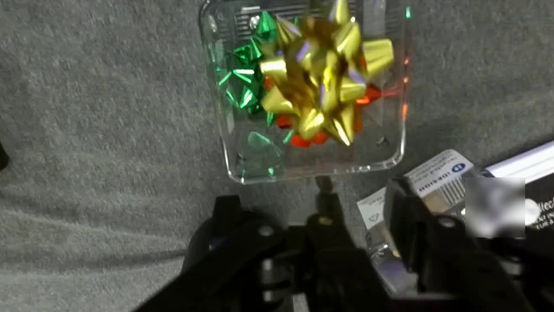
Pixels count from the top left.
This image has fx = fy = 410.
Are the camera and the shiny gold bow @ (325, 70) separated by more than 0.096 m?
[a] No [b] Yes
b
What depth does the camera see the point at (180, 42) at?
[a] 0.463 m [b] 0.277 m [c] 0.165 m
b
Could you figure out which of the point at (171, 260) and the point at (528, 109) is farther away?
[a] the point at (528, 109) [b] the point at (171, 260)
b
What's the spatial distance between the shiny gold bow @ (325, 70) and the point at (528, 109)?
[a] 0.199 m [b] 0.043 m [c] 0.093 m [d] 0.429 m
a
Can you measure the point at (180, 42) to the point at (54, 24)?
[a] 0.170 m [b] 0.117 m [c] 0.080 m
c
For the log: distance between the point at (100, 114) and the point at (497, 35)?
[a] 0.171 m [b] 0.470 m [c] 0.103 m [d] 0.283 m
d
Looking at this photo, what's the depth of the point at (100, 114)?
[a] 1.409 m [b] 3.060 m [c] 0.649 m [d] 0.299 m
d
